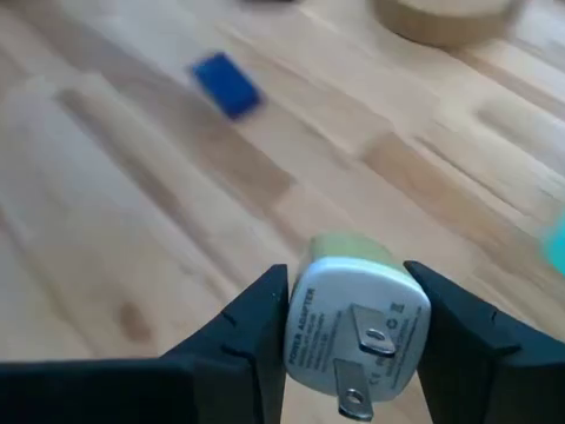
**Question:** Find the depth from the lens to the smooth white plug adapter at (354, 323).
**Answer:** Its depth is about 79 millimeters.

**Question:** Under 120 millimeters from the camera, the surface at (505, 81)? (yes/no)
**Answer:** No

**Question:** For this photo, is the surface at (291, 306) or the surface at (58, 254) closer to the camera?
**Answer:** Closer: the surface at (291, 306)

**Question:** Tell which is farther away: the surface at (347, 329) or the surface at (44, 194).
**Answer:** The surface at (44, 194) is more distant.

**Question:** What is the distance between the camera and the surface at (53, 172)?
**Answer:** 331 millimeters or so.

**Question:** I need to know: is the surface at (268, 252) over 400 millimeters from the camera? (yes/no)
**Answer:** No

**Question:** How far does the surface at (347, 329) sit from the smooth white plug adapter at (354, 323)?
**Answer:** approx 3 millimeters

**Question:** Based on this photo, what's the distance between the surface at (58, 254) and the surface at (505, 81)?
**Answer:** My estimate is 379 millimeters.

